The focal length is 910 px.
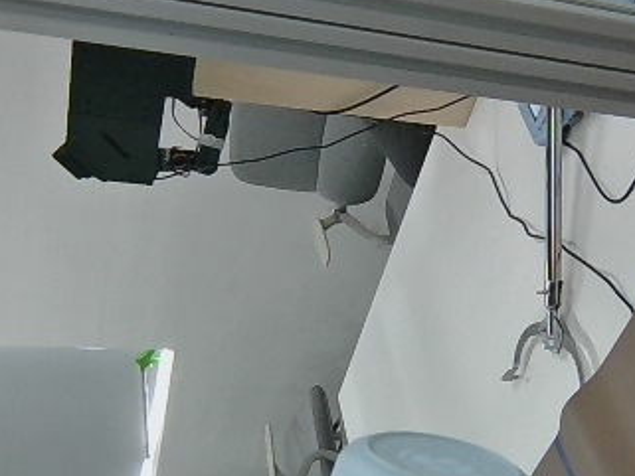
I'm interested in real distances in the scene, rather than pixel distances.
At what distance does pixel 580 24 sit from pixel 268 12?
0.569 ft

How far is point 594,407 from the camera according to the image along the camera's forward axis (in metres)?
0.769

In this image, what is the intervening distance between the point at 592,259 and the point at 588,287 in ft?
0.103

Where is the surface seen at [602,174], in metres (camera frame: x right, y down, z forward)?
(0.310, -0.070, 0.977)

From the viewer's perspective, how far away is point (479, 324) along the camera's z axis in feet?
4.065

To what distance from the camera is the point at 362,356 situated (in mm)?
1706

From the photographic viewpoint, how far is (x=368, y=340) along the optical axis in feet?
5.532

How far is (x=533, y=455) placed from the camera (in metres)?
1.071

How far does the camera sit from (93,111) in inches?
48.78

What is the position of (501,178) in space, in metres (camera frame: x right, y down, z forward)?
(0.244, -0.079, 1.203)

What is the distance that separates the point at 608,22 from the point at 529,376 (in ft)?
2.176

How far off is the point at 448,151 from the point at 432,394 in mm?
373

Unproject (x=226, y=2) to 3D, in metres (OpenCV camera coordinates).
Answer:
(-0.044, -0.116, 0.465)

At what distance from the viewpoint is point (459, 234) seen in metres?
1.318

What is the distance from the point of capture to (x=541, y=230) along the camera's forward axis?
3.597 feet

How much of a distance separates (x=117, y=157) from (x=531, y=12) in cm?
87.8

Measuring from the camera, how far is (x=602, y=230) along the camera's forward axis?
0.969 metres
